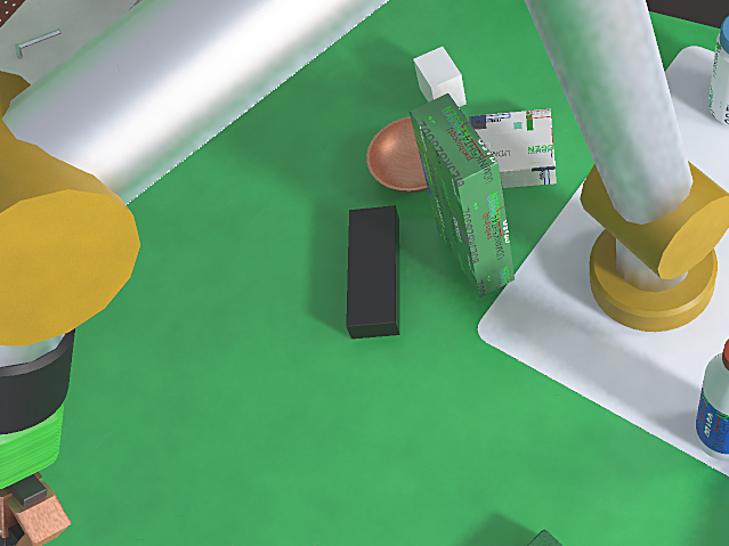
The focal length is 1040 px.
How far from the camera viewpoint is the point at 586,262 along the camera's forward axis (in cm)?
100.5

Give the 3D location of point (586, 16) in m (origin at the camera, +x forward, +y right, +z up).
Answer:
(0.588, 0.127, 0.146)

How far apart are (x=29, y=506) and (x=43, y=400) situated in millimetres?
70

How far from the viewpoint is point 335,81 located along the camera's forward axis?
3.923 feet

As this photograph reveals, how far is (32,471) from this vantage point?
56.4 cm

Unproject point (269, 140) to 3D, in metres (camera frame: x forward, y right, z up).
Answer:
(1.167, -0.105, 0.148)

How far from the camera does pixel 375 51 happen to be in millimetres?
1209

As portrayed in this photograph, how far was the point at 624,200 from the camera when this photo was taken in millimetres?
808

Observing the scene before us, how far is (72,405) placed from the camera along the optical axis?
1.035m

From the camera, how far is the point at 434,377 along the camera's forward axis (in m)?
0.973

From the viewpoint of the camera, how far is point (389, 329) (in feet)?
3.264

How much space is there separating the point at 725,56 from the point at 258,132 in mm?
505

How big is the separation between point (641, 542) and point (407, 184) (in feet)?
1.432

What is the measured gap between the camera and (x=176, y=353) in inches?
41.04

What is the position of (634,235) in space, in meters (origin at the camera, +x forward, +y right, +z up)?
(0.850, 0.223, 0.031)

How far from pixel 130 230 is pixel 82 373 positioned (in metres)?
0.616
